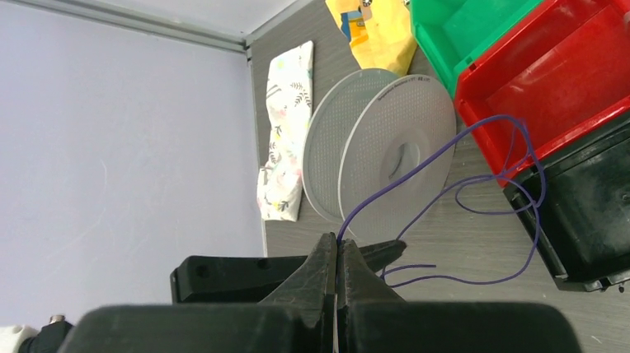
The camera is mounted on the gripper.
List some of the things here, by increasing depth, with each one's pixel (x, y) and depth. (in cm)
- white plastic spool: [373, 127]; 34.9 cm
- green plastic bin: [452, 34]; 45.7 cm
- yellow bag: [378, 32]; 52.9 cm

